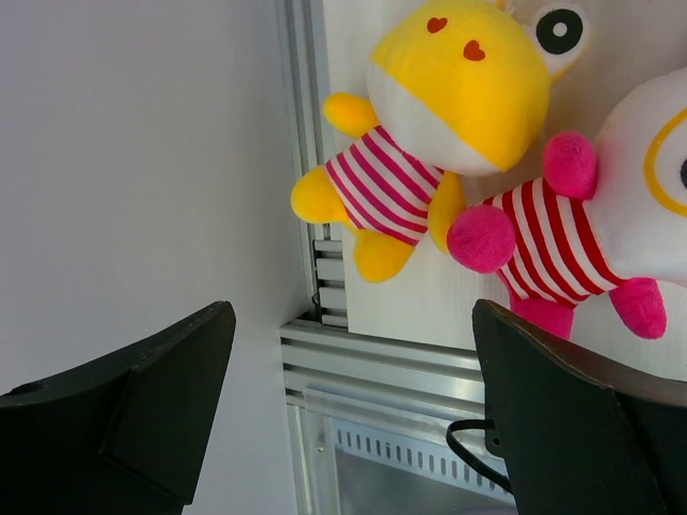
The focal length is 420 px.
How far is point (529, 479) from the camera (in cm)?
10.1
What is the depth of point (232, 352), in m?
0.388
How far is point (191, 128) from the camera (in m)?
0.335
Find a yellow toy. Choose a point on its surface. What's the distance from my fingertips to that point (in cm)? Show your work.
Where the fingertips would meet: at (351, 312), depth ≈ 14.9 cm
Yellow toy: at (462, 77), depth ≈ 22.0 cm
Ahead = object depth − fingertip depth = 22.0 − 14.9 = 7.1 cm
Right of the fingertips ≈ 5.9 cm
Down from the fingertips ≈ -11.4 cm
Total distance = √(ahead² + right² + down²) = √(7.1² + 5.9² + (-11.4)²) = 14.7 cm
